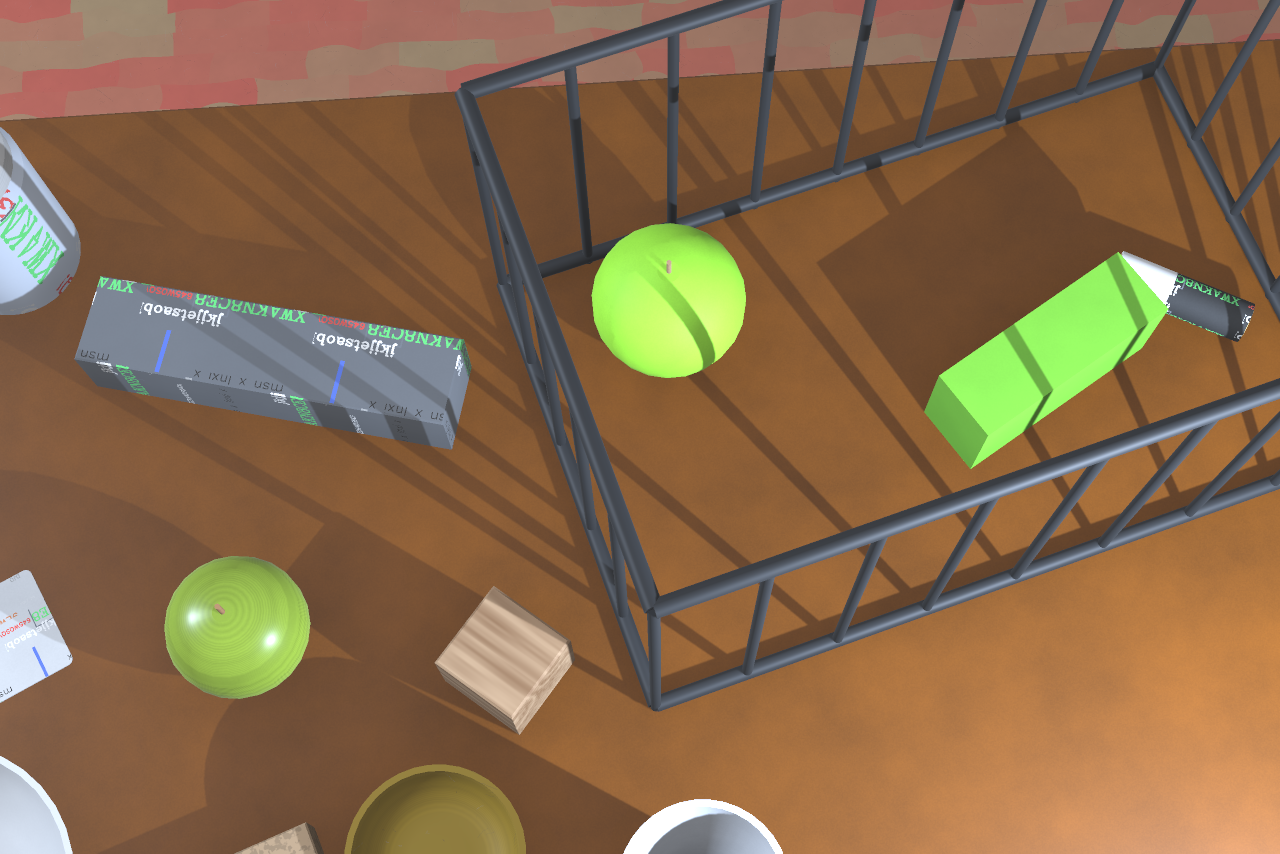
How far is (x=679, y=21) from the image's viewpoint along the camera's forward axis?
730 millimetres

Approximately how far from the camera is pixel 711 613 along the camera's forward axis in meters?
0.853

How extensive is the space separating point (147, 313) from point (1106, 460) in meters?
0.466

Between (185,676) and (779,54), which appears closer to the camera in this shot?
(185,676)

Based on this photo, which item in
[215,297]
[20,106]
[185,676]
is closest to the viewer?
[185,676]

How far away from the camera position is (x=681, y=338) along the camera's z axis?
83.8 centimetres

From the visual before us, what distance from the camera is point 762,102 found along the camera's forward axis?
0.820 meters

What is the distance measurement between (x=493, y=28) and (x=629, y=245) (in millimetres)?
1238

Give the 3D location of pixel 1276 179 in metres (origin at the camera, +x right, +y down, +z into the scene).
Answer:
(0.334, -0.130, 0.926)

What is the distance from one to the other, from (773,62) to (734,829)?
336 mm

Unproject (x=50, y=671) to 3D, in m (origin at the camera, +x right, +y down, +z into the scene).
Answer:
(-0.283, 0.117, 0.847)

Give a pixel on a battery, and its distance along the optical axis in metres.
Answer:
(1195,299), 0.882 metres

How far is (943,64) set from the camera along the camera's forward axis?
847 millimetres

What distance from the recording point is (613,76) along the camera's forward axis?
1998 millimetres

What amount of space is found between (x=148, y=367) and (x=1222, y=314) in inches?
20.86

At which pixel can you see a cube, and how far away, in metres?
[506, 660], 0.802 metres

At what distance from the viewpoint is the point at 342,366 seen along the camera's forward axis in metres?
0.856

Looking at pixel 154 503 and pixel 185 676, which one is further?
pixel 154 503

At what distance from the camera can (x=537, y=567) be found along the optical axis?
2.827ft
